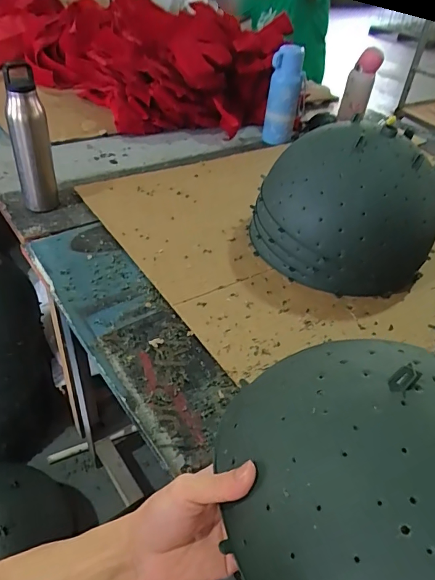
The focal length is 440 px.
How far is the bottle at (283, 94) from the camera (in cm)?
106.9
